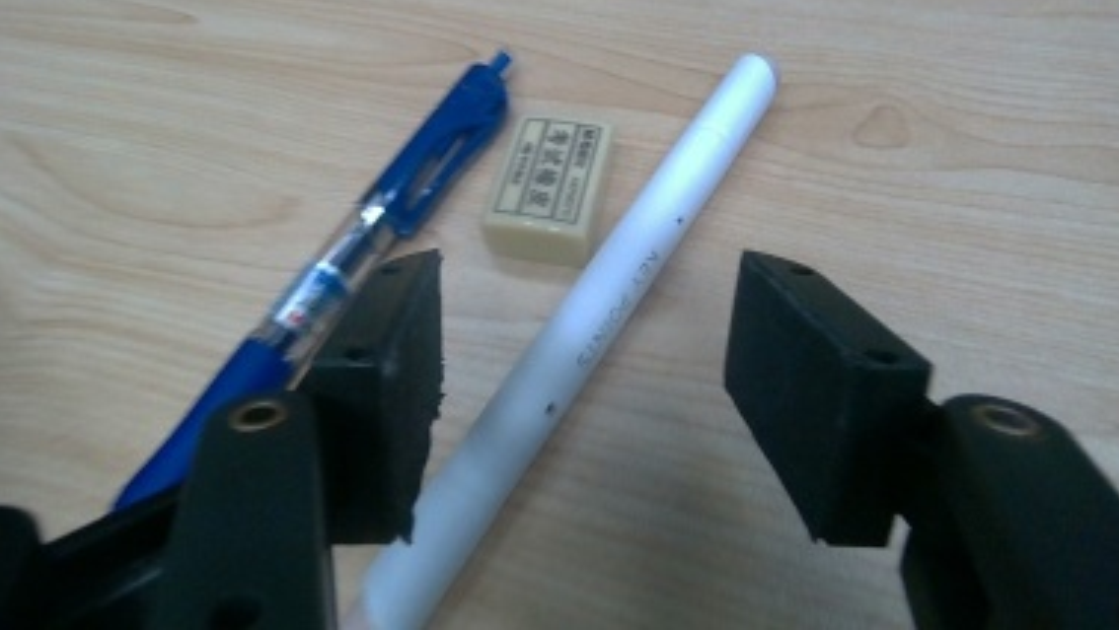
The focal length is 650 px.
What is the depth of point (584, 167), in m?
0.138
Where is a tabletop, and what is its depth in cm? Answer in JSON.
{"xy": [119, 99], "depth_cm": 18.8}
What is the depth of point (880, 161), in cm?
14.5
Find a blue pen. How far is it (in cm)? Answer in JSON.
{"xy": [386, 223], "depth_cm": 14.3}
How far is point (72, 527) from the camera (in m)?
0.122
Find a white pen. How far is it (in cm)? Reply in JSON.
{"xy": [623, 288], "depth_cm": 12.6}
